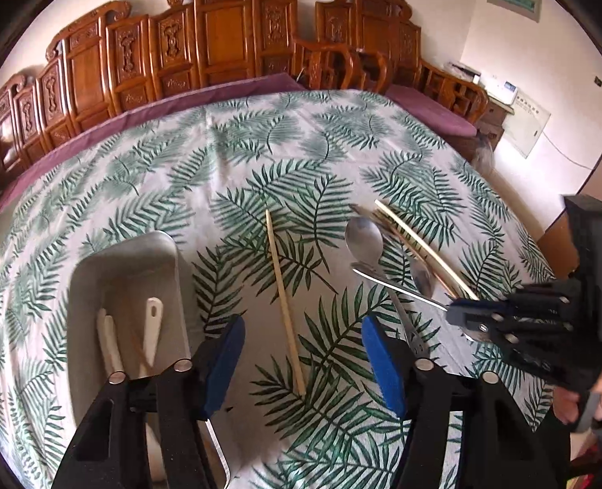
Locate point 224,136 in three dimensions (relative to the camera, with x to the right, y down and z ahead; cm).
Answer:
(-13.3, -19.1, 37.8)

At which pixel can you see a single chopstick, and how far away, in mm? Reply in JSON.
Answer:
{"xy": [282, 300], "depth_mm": 210}

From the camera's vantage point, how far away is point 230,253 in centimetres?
23.8

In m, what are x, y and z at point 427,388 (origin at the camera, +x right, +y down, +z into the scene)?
(0.042, 0.047, 0.060)

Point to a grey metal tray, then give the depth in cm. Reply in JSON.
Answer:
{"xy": [124, 265], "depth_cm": 18.8}

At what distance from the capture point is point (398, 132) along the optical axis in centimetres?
44.7

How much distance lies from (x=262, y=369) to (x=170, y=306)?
10.3 centimetres

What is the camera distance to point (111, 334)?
0.16 m

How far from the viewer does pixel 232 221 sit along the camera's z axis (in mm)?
264

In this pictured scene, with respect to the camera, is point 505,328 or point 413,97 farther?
point 413,97

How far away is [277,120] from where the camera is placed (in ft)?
1.39

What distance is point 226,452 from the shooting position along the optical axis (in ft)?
0.33

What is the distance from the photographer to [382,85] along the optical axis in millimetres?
646

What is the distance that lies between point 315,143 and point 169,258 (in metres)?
0.29

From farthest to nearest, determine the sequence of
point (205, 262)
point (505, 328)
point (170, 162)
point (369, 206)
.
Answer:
1. point (170, 162)
2. point (369, 206)
3. point (205, 262)
4. point (505, 328)

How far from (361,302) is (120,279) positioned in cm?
24.3

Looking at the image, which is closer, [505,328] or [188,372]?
[188,372]

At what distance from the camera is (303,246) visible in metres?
0.25

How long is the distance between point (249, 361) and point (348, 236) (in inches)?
6.50
